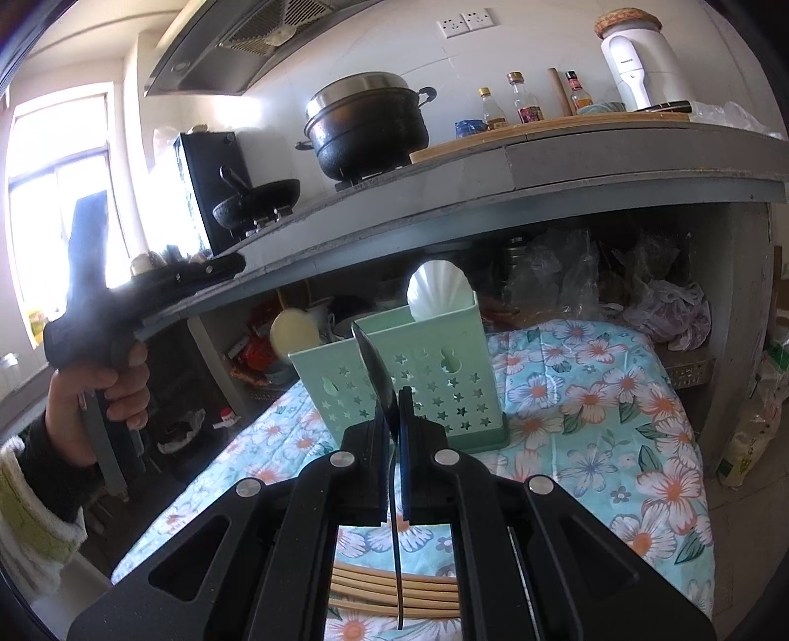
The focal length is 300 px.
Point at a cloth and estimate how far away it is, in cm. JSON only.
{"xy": [592, 395], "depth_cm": 25.7}
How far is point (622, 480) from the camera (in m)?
0.165
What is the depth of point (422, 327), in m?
0.229
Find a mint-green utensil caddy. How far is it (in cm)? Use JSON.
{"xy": [444, 390], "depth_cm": 25.0}
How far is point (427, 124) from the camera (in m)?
0.787
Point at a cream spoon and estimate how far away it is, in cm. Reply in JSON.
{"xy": [296, 332], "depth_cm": 30.7}
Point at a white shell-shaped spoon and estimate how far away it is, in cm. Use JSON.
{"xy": [437, 296], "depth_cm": 26.9}
